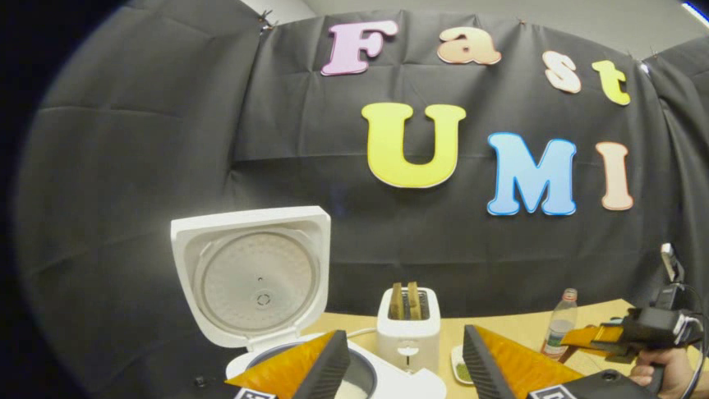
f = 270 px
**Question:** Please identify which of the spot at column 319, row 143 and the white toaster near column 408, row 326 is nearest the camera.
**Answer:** the white toaster near column 408, row 326

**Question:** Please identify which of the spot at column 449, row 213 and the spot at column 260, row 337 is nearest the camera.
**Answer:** the spot at column 260, row 337

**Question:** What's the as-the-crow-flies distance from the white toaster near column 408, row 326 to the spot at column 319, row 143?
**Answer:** 729 mm

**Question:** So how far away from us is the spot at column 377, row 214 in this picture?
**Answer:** 886 mm

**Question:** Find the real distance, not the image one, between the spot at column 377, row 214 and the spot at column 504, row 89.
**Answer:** 718 mm

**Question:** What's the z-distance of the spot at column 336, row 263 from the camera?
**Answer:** 910 mm

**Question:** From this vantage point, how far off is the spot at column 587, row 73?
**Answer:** 669 mm

